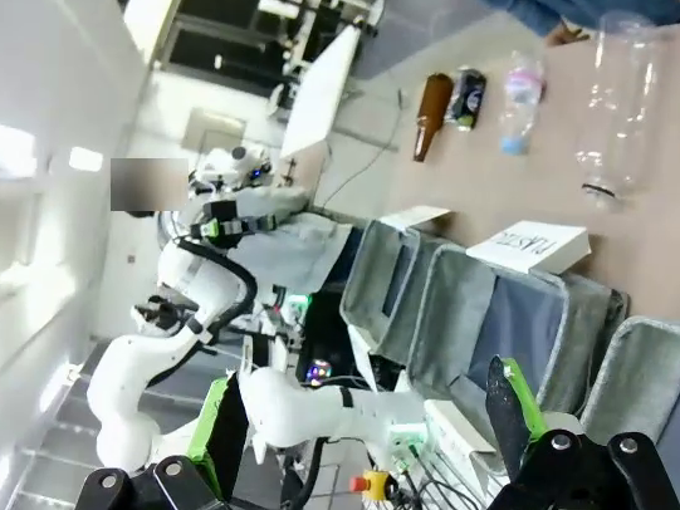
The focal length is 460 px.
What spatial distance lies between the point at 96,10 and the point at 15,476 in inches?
156.03

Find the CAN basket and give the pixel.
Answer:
[679, 396]

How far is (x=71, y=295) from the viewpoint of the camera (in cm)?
414.9

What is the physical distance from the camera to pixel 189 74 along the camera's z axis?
5.204 m

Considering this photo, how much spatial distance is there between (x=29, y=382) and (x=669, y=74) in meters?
4.375

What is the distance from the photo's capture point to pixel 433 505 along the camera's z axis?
0.849m

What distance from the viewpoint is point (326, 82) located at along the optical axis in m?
2.123

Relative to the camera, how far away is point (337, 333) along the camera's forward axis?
2212 mm

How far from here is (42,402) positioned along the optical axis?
3549 millimetres

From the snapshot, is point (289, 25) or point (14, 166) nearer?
point (14, 166)

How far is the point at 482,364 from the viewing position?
0.631 meters

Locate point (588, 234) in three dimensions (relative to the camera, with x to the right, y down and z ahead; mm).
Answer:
(302, -27, 501)

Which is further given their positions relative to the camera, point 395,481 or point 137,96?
point 137,96

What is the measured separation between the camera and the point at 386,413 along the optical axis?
0.961 m

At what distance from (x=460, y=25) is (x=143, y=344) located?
9.046 ft

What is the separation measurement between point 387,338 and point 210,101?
530.3cm

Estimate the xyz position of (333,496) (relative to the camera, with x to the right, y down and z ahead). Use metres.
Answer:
(-0.047, 1.635, 2.810)
